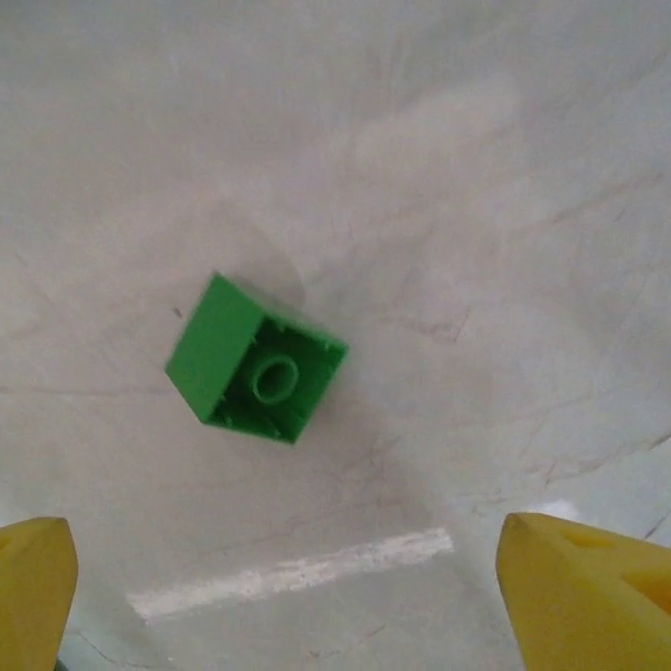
> What's the straight-line gap from fingertip to the lone green brick at x=255, y=359, in centimeters? Roughly is fine.
Approximately 5 cm.
